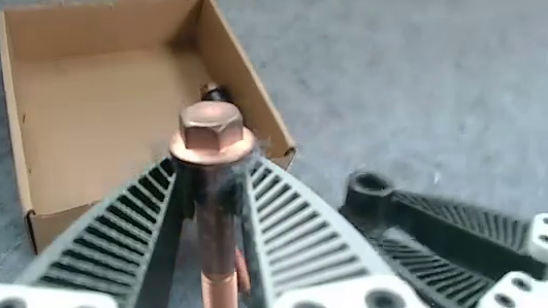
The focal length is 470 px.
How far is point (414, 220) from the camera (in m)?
0.18
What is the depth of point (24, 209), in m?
0.22
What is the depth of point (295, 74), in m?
0.39
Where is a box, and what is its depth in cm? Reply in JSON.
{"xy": [101, 75], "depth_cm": 35.1}
